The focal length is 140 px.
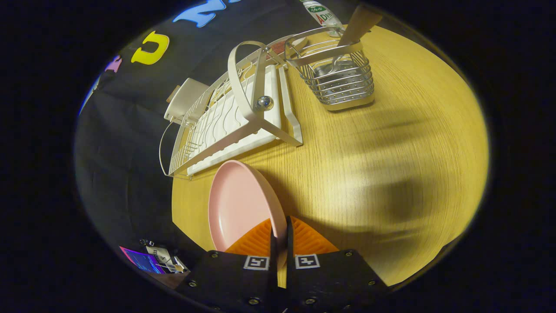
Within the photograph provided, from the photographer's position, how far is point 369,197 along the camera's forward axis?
0.365 ft

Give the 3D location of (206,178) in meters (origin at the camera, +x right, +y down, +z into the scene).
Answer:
(-0.186, 0.046, 0.315)

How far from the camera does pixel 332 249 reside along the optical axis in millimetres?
76

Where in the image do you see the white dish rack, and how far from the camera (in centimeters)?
(230, 117), 30.0 centimeters

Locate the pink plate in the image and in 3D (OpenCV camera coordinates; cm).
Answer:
[239, 204], at (-6.6, 7.5, 20.3)

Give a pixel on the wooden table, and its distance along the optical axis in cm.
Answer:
(391, 165), 10.6 cm

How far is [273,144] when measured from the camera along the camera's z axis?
20.9cm

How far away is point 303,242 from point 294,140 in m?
0.123

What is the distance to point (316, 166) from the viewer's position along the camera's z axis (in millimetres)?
156

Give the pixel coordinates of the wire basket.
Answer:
(343, 78)

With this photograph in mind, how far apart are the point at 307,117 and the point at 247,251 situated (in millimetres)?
188

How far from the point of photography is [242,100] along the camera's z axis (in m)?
0.106

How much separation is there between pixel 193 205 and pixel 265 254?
357 mm

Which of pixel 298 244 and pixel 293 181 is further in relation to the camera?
pixel 293 181

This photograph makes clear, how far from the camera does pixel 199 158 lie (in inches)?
7.56

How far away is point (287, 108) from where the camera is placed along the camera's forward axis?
19.1 cm

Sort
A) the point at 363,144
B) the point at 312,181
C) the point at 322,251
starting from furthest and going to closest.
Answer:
the point at 312,181 → the point at 363,144 → the point at 322,251

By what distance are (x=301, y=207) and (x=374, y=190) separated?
8.1cm

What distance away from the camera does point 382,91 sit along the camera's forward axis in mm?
125

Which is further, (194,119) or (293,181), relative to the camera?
(194,119)

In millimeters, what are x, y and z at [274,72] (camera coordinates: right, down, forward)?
(-16, -211, 239)
